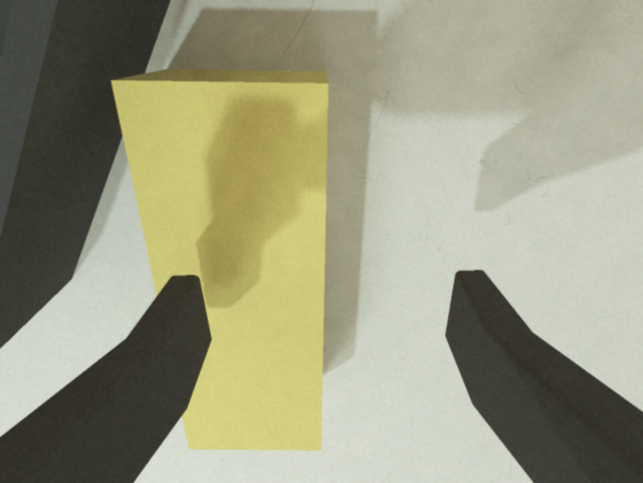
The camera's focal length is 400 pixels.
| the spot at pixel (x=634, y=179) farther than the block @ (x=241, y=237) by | 3.2 cm |
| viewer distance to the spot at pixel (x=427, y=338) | 18.2 cm |
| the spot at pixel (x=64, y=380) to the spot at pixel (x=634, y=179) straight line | 26.0 cm |
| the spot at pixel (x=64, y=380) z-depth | 19.4 cm |
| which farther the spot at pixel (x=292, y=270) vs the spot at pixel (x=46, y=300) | the spot at pixel (x=46, y=300) |
